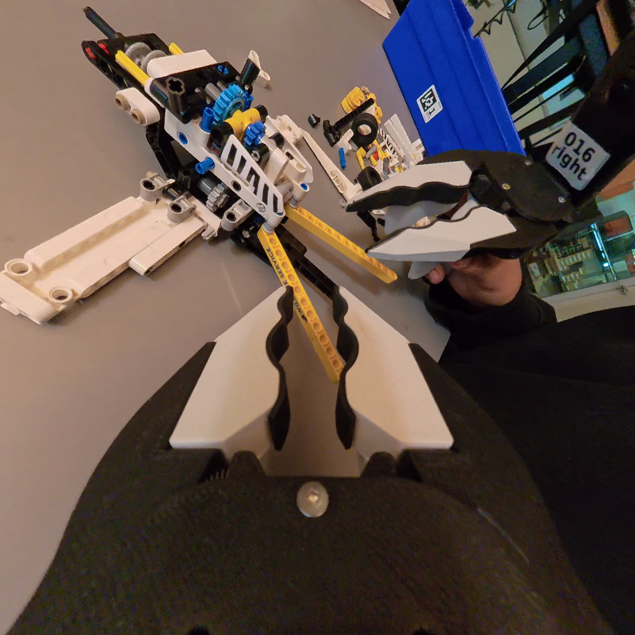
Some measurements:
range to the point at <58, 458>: 4.1 in
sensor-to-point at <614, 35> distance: 40.0 in
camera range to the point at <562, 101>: 116.1 in
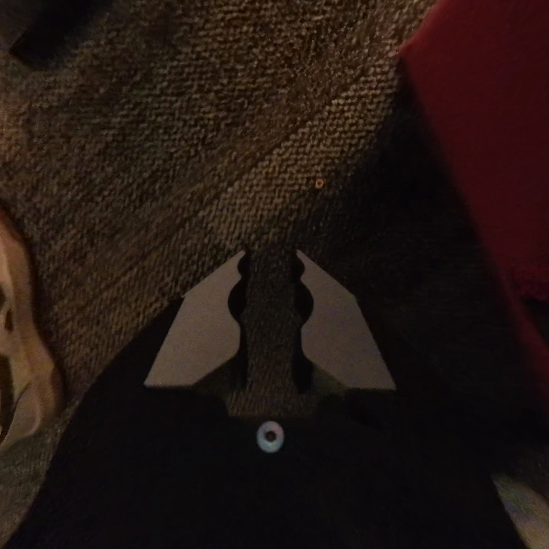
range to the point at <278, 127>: 9.6 in
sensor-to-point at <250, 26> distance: 9.1 in
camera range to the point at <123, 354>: 2.8 in
